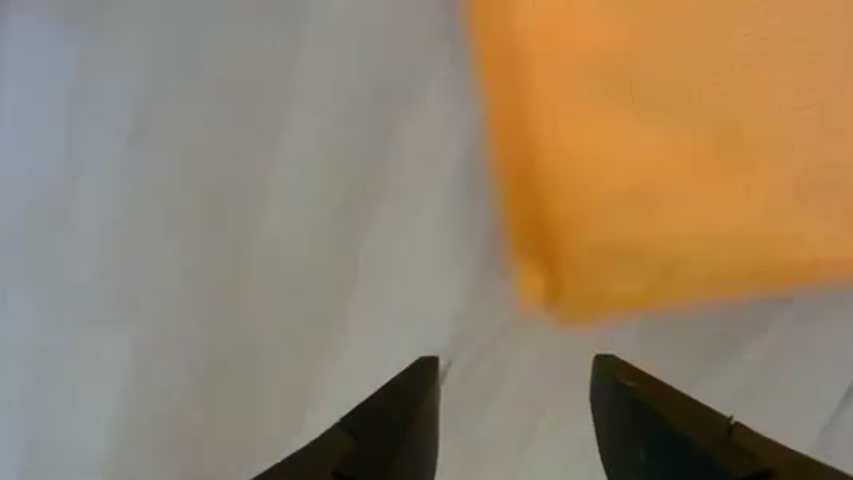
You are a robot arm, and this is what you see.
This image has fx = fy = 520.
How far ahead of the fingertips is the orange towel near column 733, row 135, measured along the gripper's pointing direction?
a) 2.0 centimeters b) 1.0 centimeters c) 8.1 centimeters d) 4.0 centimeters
c
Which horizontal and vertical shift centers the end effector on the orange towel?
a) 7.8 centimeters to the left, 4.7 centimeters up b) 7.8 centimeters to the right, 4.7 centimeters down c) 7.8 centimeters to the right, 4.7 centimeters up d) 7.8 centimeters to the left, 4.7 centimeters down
c
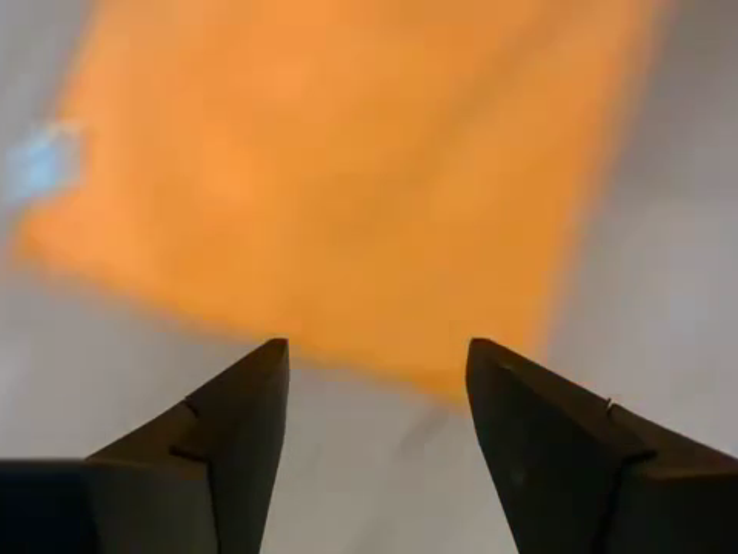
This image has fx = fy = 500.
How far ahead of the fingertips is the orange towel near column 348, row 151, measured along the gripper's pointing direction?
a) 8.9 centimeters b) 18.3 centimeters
a
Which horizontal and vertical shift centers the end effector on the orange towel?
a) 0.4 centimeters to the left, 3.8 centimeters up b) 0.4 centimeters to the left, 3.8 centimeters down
a
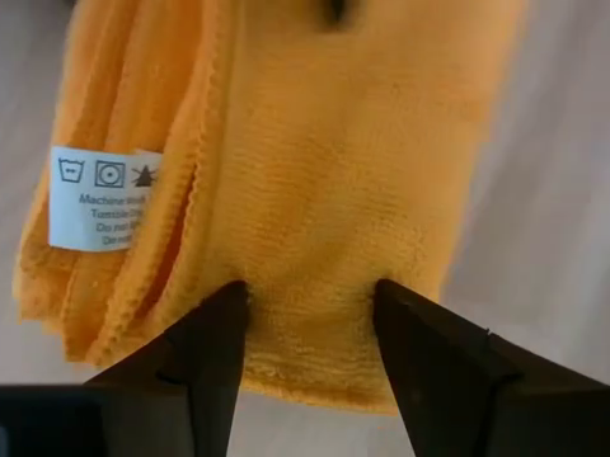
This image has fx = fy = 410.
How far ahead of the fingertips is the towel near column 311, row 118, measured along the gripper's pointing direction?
1.6 centimeters
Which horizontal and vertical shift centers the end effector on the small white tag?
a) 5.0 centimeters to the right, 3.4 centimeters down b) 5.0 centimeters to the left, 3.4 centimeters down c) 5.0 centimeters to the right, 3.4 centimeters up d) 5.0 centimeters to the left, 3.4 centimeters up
d
